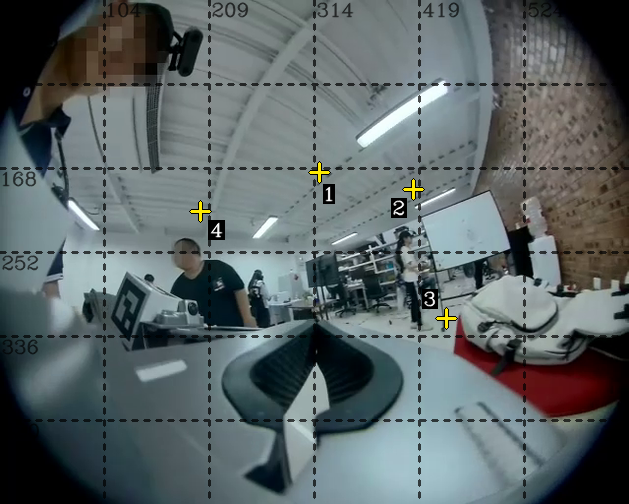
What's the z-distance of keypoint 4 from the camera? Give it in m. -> 2.56 meters from the camera.
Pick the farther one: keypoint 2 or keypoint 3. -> Probably keypoint 2.
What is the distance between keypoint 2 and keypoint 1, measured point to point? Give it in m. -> Just about 2.71 meters.
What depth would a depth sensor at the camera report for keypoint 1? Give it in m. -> Its depth is about 2.46 meters.
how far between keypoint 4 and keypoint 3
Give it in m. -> Around 4.99 meters.
